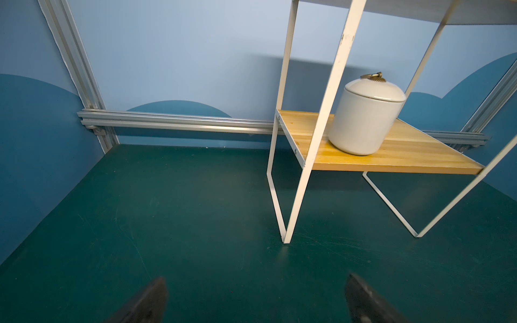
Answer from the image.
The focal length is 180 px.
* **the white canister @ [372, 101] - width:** 7 cm
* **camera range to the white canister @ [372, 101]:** 22 cm
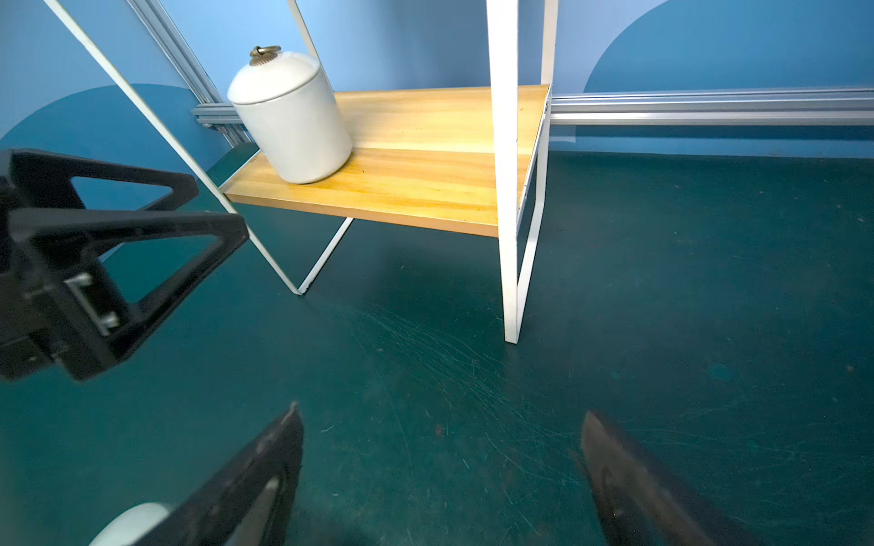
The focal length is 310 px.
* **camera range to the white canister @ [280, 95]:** 24 cm
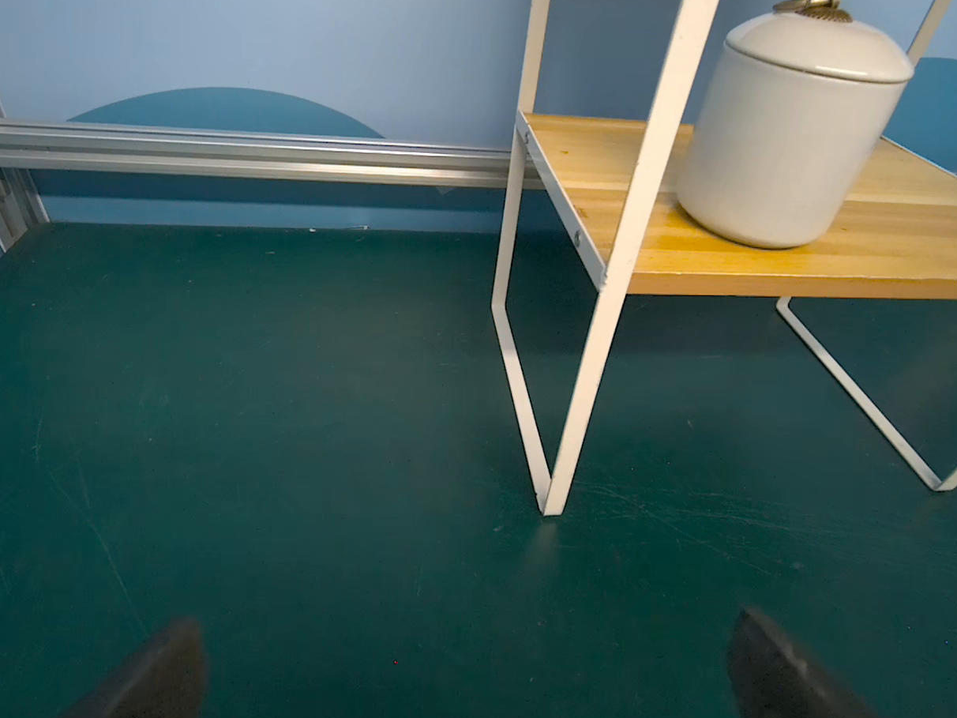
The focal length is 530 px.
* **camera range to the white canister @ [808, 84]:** 21 cm
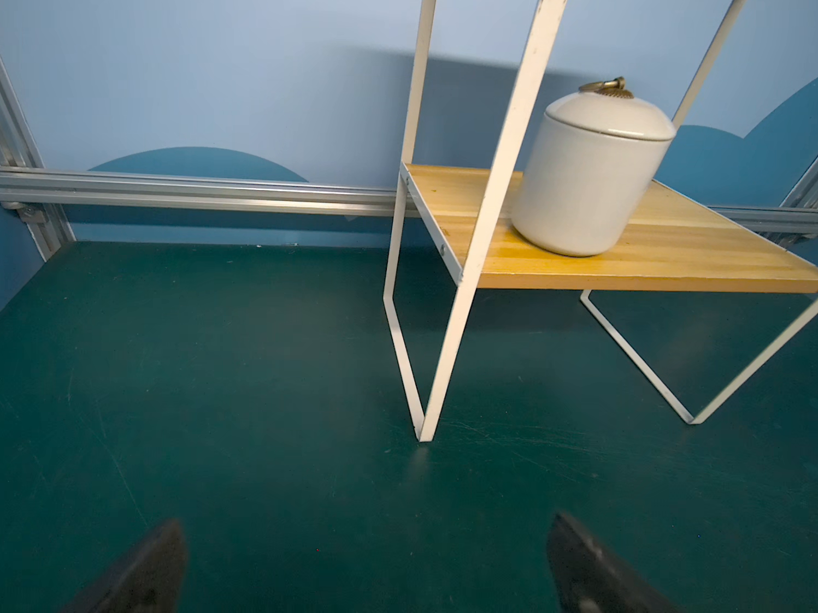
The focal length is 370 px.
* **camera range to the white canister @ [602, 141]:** 21 cm
